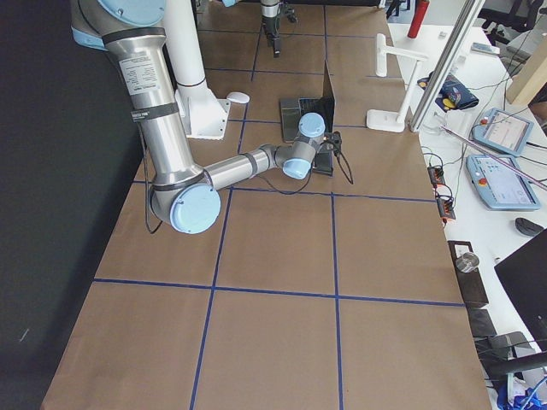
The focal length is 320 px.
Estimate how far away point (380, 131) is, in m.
1.440
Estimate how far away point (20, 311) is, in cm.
86.2
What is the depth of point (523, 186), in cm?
135.8
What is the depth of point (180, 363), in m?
0.899
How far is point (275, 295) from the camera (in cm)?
100.7
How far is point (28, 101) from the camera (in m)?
0.801
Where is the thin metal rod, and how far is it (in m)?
(477, 145), 1.508 m
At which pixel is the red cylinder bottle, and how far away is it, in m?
(420, 13), 2.009 m
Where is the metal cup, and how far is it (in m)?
(468, 261), 1.089 m
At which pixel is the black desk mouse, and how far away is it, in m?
(524, 225), 1.249 m
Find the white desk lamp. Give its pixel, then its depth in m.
(378, 120), 1.451 m
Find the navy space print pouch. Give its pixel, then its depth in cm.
(451, 96), 172.4 cm
